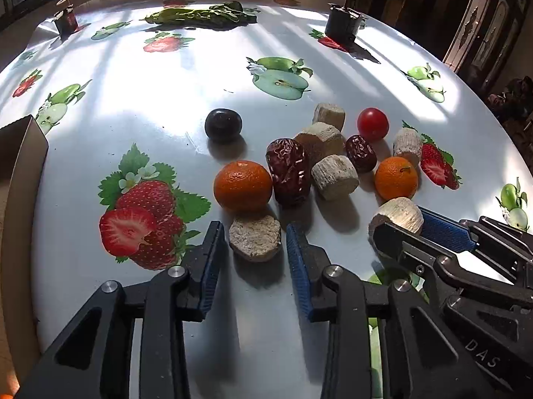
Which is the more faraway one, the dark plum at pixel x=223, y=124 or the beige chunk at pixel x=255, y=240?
The dark plum.
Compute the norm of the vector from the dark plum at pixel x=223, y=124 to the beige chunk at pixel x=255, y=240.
Approximately 8.3cm.
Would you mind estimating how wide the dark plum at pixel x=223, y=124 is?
Approximately 2.7cm.
